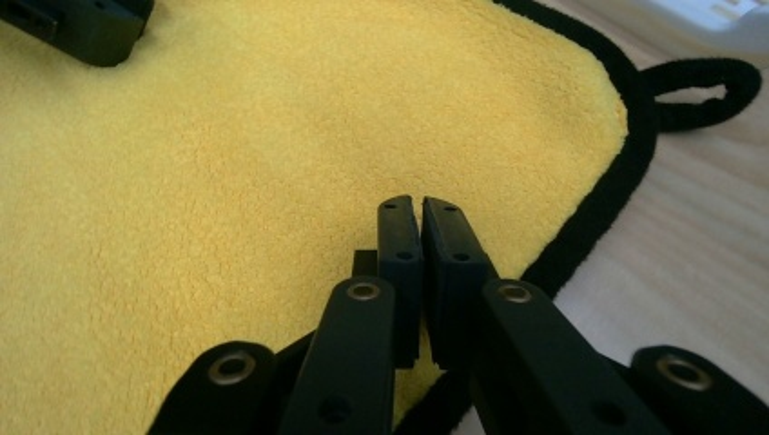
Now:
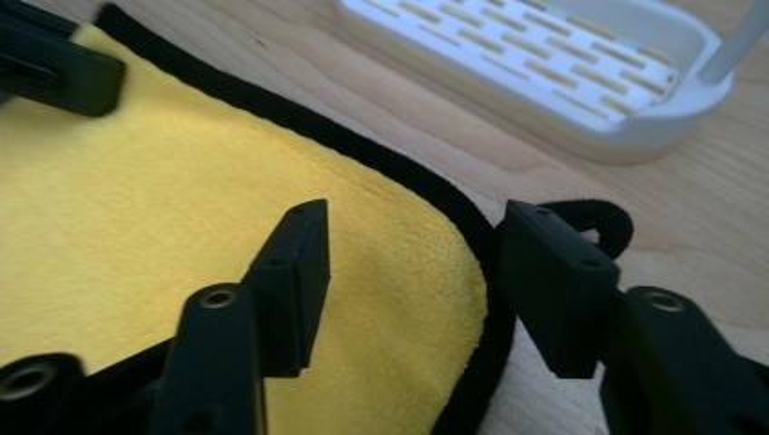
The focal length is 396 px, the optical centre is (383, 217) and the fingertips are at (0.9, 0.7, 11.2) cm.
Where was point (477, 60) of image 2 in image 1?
out of view
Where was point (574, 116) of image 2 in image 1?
[683, 12]
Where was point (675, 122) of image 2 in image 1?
out of view
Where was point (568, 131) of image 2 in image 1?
[676, 30]
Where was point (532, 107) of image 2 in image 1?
[642, 5]
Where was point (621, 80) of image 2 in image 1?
out of view
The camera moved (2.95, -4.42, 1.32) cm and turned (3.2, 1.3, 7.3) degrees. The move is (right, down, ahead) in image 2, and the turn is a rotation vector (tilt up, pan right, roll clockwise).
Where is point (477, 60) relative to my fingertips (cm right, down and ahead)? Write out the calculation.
Same point in image 1: out of view, so can't triangulate
Estimated depth: about 15.2 cm
Right of the camera = (x - centre x) * depth / focal length = (477 - 383) * 15.2 / 396 = 3.6 cm
Down from the camera = (y - centre y) * depth / focal length = (60 - 217) * 15.2 / 396 = -6.0 cm
Offset = (right, down, depth) - fingertips = (3.6, -6.0, 15.2) - (0.9, 0.7, 11.2) = (2.7, -6.7, 4.0) cm
Between the fingers? no
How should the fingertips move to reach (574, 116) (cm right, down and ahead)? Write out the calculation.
Same point in image 1: (683, 12)
Lens distortion: small
Without the rotation = (683, 12) rotated by (-3.2, -1.3, -7.3) degrees = (635, 8)
Shift in y = 8 - 116 = -108 px
Pixels from centre = 8 - 217 = -209 px
Depth = (focal length * move down - pixels from centre * move ahead) / shift = (396 * (-4.42) - (-209) * 1.32) / (-108) = (-1750.32 - (-275.88)) / (-108) = -1474.44 / (-108) = 13.7 cm
Right of the camera = (x - centre x) * depth / focal length = (574 - 383) * 13.7 / 396 = 6.6 cm
Down from the camera = (y - centre y) * depth / focal length = (116 - 217) * 13.7 / 396 = -3.5 cm
Offset = (right, down, depth) - fingertips = (6.6, -3.5, 13.7) - (0.9, 0.7, 11.2) = (5.7, -4.2, 2.5) cm
Between the fingers? no
